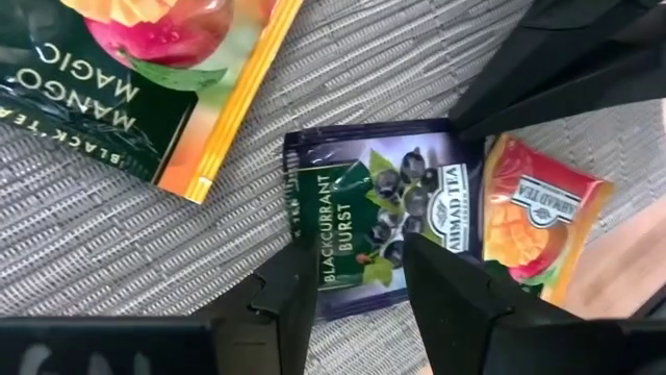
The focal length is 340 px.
Operator: If the frame were rotated by two half-turns, where would the orange tea sachet seen at (544,201) sit relative to the dark tea sachet seen at (382,177), right or left?
Robot: right
Operator: Suppose the orange tea sachet seen at (544,201) and the dark tea sachet seen at (382,177) trade spots. Would the orange tea sachet seen at (544,201) then be the one farther left in the image?
Robot: yes
